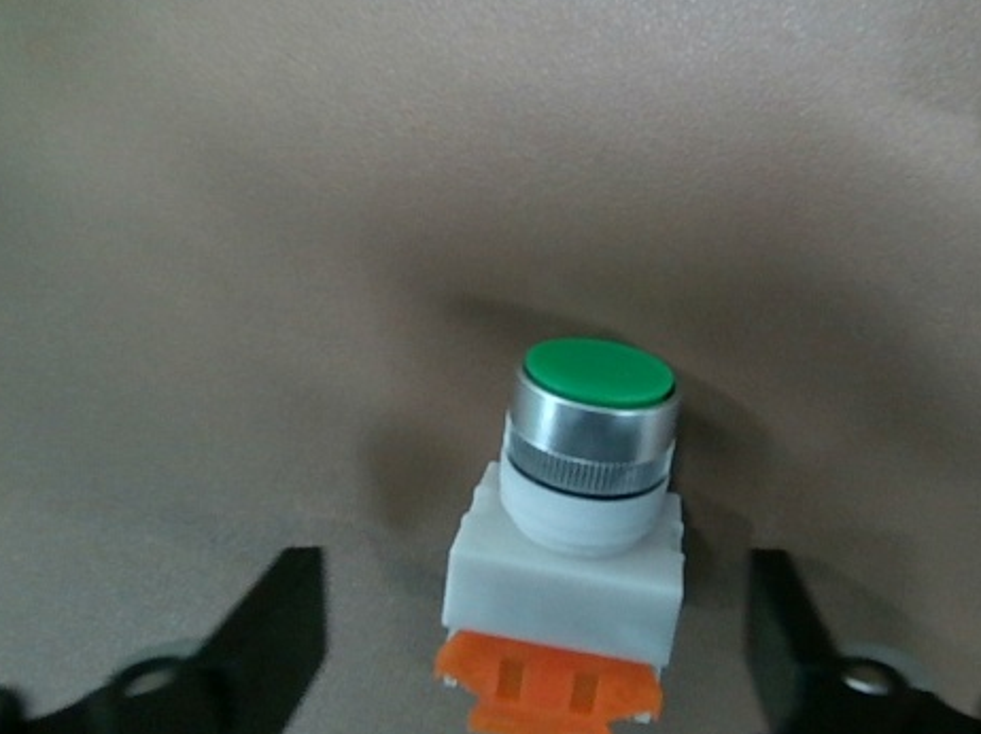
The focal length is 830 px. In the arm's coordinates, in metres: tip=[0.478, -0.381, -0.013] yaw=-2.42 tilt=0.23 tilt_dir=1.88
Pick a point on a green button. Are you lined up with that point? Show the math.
Green button: pixel (570, 563)
Where the gripper would land: (536, 576)
Error right in the picture ~ 0.011 m
Error up in the picture ~ 0.024 m
Picture right, in the arm's axes = (cos(yaw), sin(yaw)) = (cos(-2.42), sin(-2.42)) = (-0.751, -0.661)
Picture up, in the arm's axes = (-sin(yaw), cos(yaw)) = (0.661, -0.751)
Move = error right * picture right + error up * picture up = 0.011 * (-0.751, -0.661) + 0.024 * (0.661, -0.751) = (0.008, -0.025) m
New position = tip + move = (0.478, -0.381) + (0.008, -0.025) = (0.486, -0.406) m
Length of the move = sqrt(0.008**2 + (-0.025)**2) = 0.026 m
Lined up (within 0.02 m)? 0.026 >= 0.02, so no
